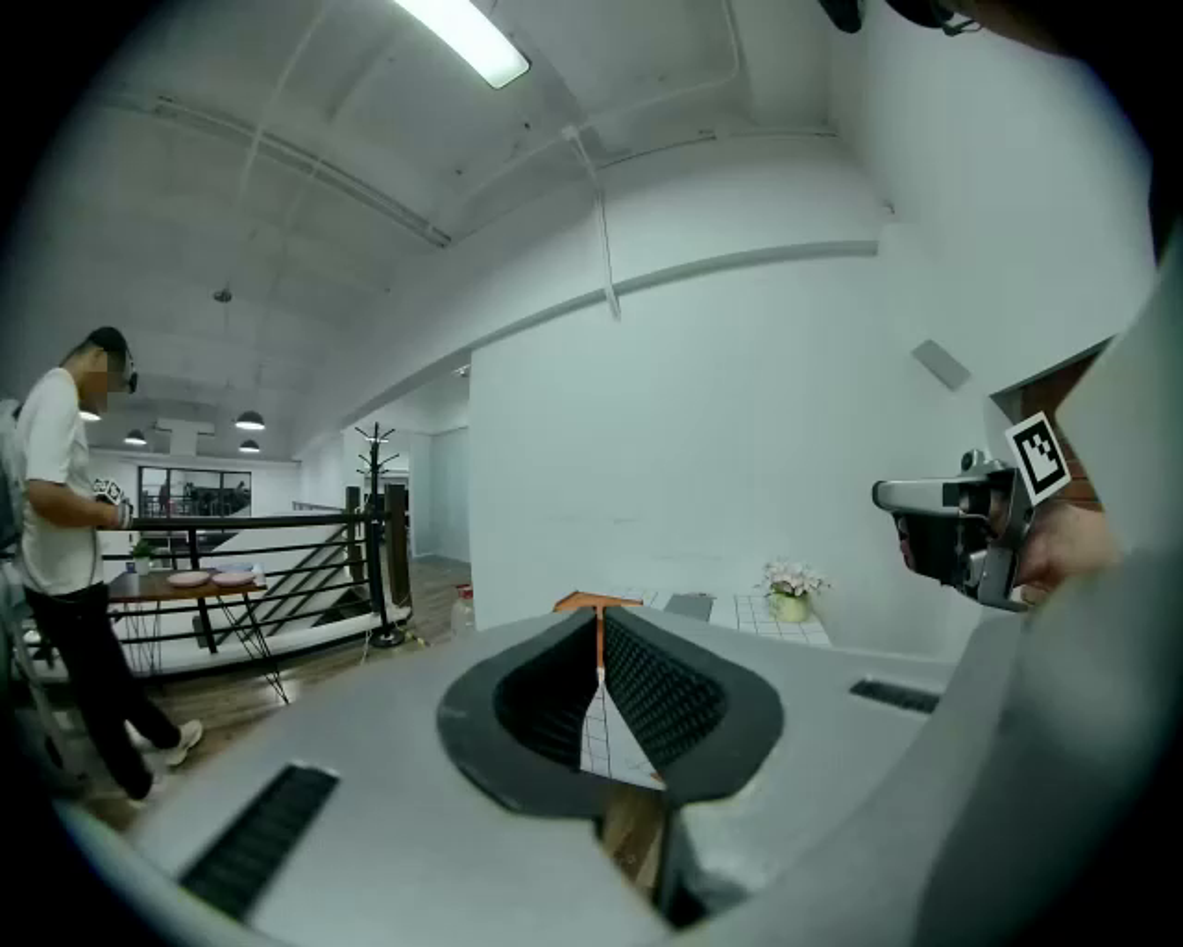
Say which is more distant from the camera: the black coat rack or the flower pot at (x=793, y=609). the black coat rack
